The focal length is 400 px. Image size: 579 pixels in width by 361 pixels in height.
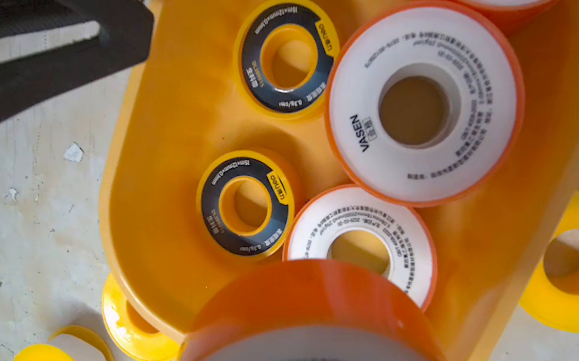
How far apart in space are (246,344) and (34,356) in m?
0.229

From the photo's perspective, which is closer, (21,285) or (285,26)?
(285,26)

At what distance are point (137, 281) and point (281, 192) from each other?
7.6cm

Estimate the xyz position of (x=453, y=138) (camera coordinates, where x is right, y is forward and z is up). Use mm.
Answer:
(62, 146, 15)

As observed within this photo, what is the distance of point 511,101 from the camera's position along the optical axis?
0.141 metres

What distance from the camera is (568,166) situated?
0.125m

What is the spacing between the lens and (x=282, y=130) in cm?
21.6

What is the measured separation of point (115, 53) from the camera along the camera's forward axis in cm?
13.2

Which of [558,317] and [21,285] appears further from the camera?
[21,285]

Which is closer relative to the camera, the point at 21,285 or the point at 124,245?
the point at 124,245

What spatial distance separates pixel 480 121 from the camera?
0.472ft

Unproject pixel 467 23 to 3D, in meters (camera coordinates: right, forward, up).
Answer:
(0.066, 0.144, 0.054)

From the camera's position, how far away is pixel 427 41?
148 mm

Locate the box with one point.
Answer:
(500, 196)

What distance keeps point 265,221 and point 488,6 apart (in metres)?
0.130

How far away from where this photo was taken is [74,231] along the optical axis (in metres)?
0.262

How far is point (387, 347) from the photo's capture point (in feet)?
0.252
